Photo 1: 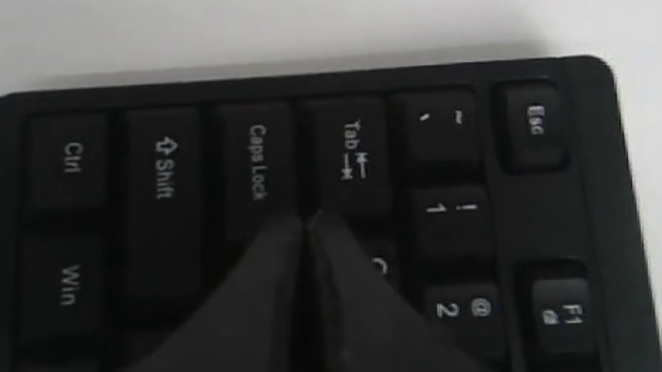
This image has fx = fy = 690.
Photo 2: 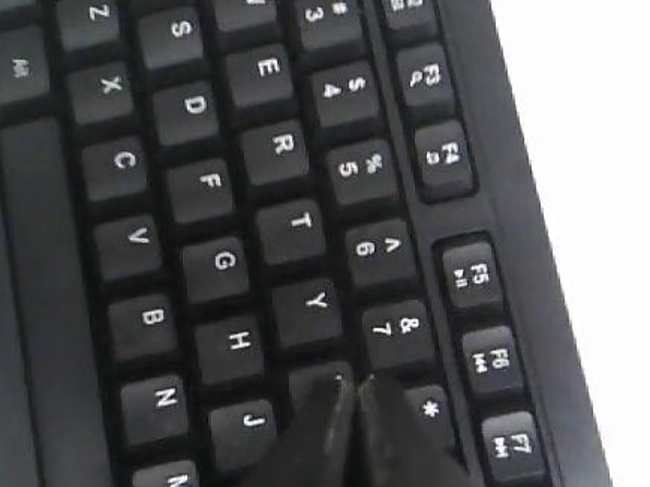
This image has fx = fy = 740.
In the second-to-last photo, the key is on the left.
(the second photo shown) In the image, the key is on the left.
